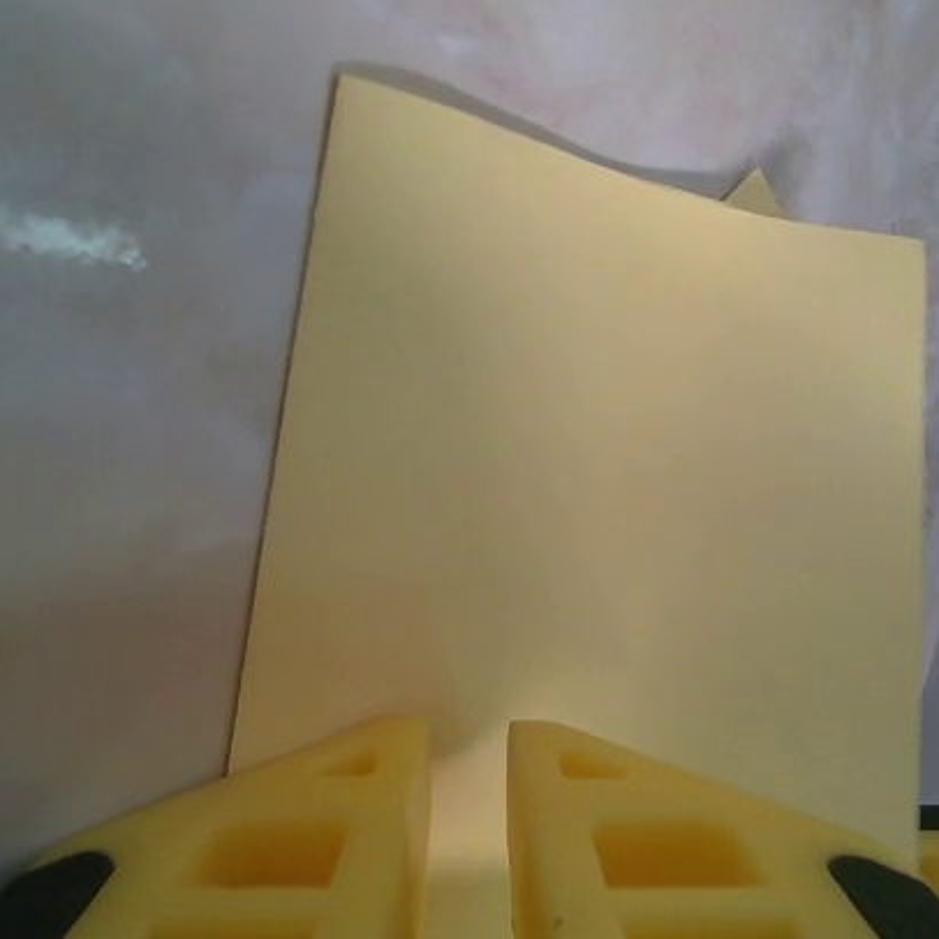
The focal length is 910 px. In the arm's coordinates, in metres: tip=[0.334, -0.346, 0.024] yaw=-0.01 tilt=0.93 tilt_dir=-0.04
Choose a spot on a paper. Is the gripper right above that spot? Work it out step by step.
Paper: at (600, 466)
Going straight down, the gripper lands at: (471, 760)
Offset right in the image ≈ 0.023 m
Offset up in the image ≈ 0.025 m
Image right, in the arm's axes = (cos(yaw), sin(yaw)) = (cos(-0.01), sin(-0.01)) = (1.000, -0.010)
Image up, in the arm's axes = (-sin(yaw), cos(yaw)) = (0.010, 1.000)
Move = offset right · image right + offset up · image up = 0.023 · (1.000, -0.010) + 0.025 · (0.010, 1.000) = (0.023, 0.025) m
New position = tip + move = (0.334, -0.346) + (0.023, 0.025) = (0.357, -0.321) m
Distance to move = √(0.023² + 0.025²) = 0.034 m
Lined up (within 0.02 m)? 0.034 ≥ 0.02, so no
